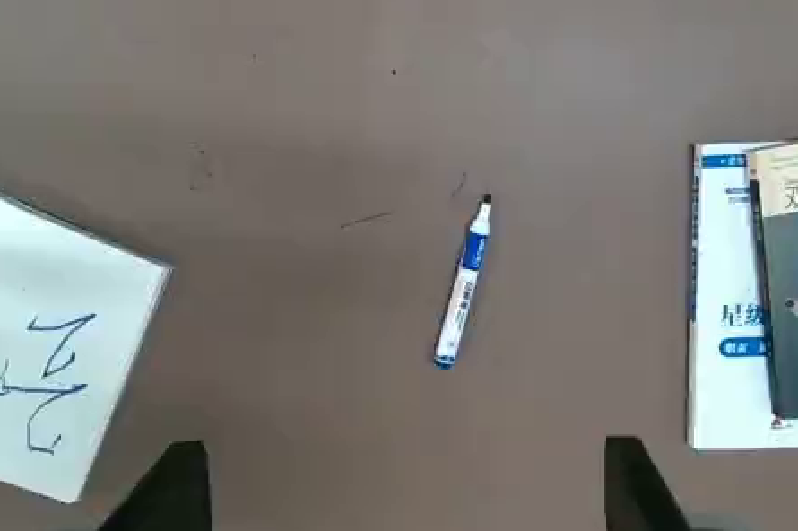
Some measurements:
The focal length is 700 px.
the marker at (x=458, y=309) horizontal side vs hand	Right.
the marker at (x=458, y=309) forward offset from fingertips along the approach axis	36.2cm.
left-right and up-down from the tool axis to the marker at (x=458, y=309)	Right 1.3cm and down 7.0cm.
